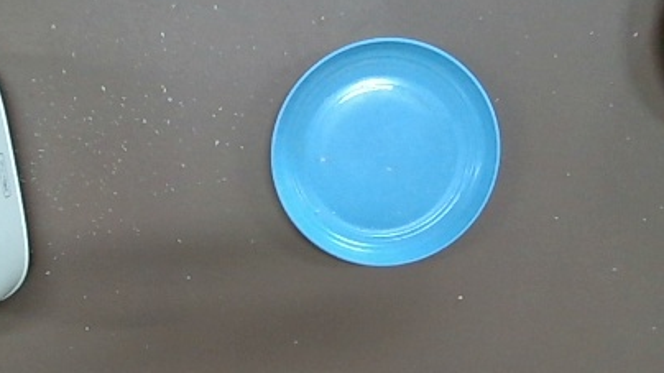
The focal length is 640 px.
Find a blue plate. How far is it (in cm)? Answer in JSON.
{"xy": [385, 148], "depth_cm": 56.7}
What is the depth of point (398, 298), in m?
0.598
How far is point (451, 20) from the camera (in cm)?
55.4
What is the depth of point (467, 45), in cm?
55.8
